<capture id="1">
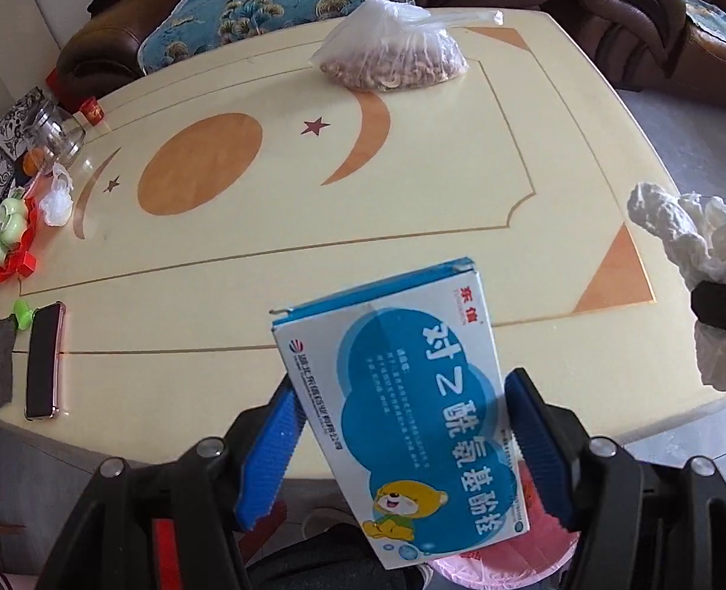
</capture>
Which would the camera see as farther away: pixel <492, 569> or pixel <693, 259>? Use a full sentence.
From the camera's viewpoint, the farther of pixel <492, 569> and pixel <693, 259> is pixel <492, 569>.

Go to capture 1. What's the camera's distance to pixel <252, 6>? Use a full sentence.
From the lens, pixel <252, 6> is about 0.864m away.

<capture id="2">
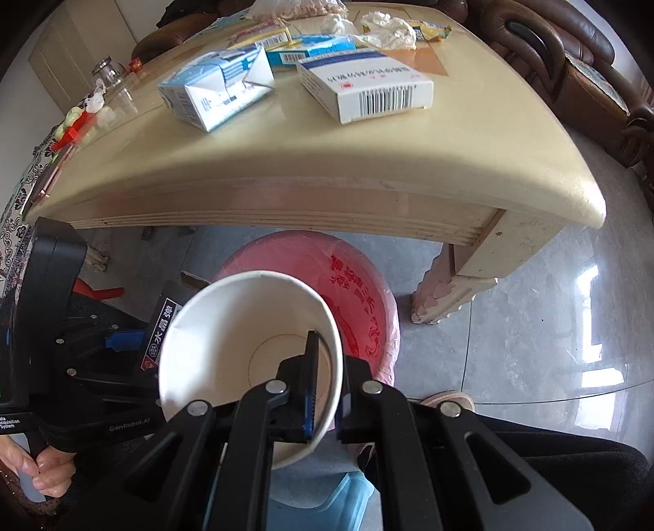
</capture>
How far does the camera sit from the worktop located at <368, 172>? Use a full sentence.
The distance between the lens and the worktop located at <368, 172> is 0.128m.

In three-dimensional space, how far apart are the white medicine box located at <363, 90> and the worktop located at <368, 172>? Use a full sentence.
The straight-line distance between the white medicine box located at <363, 90> and the worktop located at <368, 172> is 0.047m.

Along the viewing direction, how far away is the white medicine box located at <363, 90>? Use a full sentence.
In this image, the depth of the white medicine box located at <363, 90> is roughly 0.102m.

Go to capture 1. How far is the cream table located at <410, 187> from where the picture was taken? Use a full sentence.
The distance from the camera to the cream table located at <410, 187> comes out to 0.383m.

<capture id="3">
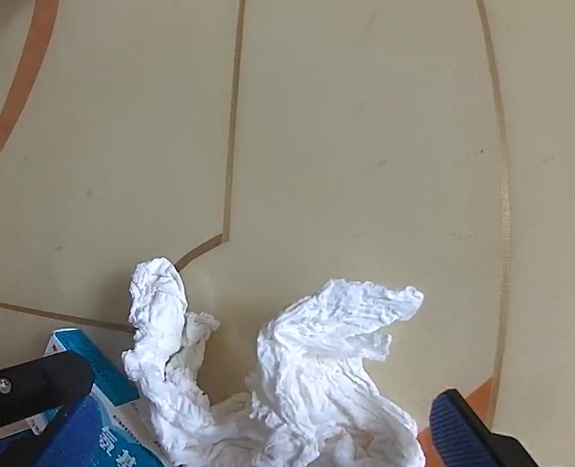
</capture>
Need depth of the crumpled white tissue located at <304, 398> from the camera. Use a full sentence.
The z-distance from the camera to the crumpled white tissue located at <304, 398> is 0.106m.

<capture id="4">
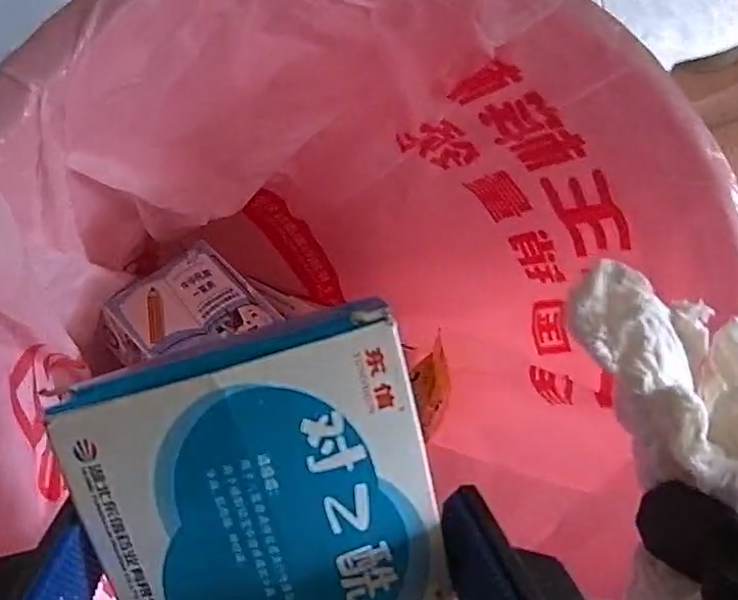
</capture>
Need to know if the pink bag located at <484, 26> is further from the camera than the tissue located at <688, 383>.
yes

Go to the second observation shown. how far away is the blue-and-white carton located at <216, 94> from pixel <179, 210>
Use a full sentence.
The estimated distance from the blue-and-white carton located at <216, 94> to pixel <179, 210> is 0.153m.

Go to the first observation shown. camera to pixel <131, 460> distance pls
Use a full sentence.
The depth of pixel <131, 460> is 0.307m.

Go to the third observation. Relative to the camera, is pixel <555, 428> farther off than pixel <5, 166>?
no

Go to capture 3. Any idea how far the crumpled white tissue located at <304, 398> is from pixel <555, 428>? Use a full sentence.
Between the crumpled white tissue located at <304, 398> and pixel <555, 428>, the distance is 0.089m.

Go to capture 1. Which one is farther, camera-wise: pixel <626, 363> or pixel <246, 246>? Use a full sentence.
Comparing pixel <626, 363> with pixel <246, 246>, the object at greater depth is pixel <246, 246>.

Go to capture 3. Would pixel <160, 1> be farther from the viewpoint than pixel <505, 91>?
yes

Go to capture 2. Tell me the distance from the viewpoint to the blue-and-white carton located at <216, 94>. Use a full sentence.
The estimated depth of the blue-and-white carton located at <216, 94> from the camera is 0.122m.

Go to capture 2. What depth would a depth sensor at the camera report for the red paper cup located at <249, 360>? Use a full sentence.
The red paper cup located at <249, 360> appears at a camera distance of 0.150m.

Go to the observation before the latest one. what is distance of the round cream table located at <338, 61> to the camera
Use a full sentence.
The distance between the lens and the round cream table located at <338, 61> is 0.150m.

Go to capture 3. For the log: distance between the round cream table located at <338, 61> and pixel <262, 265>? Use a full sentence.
The vector from the round cream table located at <338, 61> to pixel <262, 265> has a length of 0.084m.

